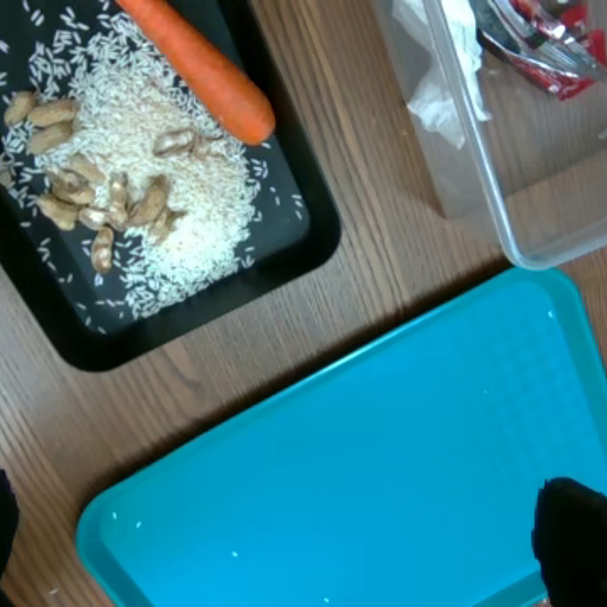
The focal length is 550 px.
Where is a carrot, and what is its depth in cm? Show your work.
Location: (238, 107)
Edges: (183, 78), (216, 49)
Size in the image = √((216 - 183)² + (78 - 49)²) = 44 px
Real size ≈ 2.4 cm
Distance from the camera = focal length · real size / size in the image = 550 · 2.4 / 44 = 30.0 cm
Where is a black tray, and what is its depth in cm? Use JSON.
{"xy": [100, 338], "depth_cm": 35.9}
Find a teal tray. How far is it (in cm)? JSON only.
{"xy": [351, 498], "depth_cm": 43.1}
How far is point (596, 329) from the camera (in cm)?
42.9
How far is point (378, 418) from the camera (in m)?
0.415
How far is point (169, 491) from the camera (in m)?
0.402
